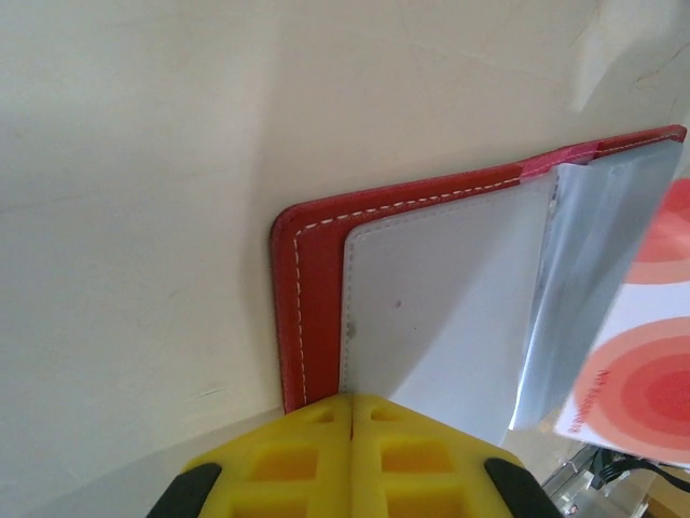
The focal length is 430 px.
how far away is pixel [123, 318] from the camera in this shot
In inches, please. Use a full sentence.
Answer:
The depth of pixel [123, 318] is 2.3 inches.
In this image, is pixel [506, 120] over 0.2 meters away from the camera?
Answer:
No.
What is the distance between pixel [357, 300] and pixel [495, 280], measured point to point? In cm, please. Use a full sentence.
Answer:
The estimated distance from pixel [495, 280] to pixel [357, 300] is 4.4 centimeters.
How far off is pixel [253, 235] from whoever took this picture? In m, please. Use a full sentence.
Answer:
From the viewpoint of this photo, pixel [253, 235] is 0.065 meters away.
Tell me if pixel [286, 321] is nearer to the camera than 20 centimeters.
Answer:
Yes.
